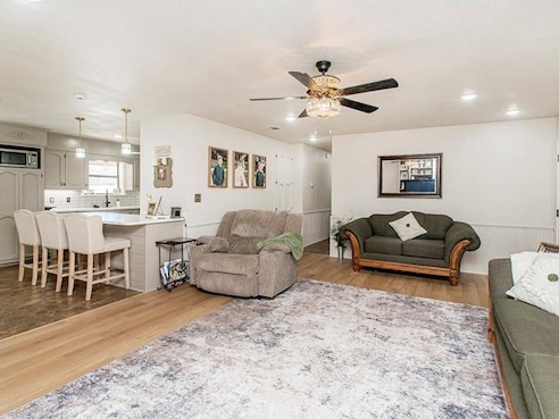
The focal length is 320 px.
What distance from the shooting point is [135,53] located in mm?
2644

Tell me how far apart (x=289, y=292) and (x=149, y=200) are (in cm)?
268

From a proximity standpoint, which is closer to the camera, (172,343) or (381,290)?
(172,343)

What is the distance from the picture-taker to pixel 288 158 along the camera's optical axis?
24.3 feet

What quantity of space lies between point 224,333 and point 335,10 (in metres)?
2.74

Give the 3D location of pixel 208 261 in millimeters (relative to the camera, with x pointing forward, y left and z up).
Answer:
(4059, 890, -652)

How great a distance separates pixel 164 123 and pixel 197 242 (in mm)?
2021

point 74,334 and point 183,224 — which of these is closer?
point 74,334

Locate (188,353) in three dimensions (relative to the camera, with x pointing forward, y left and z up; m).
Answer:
(2.62, 0.73, -1.15)

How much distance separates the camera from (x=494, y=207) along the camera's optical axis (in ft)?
17.1

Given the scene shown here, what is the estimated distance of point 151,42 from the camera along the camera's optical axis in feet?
7.97

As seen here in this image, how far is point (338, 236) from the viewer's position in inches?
236

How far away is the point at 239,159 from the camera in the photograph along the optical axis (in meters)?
5.83

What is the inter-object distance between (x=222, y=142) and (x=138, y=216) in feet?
5.85

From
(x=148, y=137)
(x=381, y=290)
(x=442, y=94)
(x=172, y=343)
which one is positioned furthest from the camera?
(x=148, y=137)

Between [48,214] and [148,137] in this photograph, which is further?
[148,137]

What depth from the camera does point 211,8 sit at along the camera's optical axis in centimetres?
195

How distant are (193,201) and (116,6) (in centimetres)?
319

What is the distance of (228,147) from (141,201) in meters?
1.71

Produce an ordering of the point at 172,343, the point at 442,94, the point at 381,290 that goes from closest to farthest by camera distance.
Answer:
the point at 172,343
the point at 442,94
the point at 381,290

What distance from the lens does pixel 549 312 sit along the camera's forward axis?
213cm

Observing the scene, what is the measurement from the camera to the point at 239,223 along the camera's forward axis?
4.82 m

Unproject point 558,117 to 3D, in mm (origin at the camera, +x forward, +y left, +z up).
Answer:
(4584, -4122, 1362)
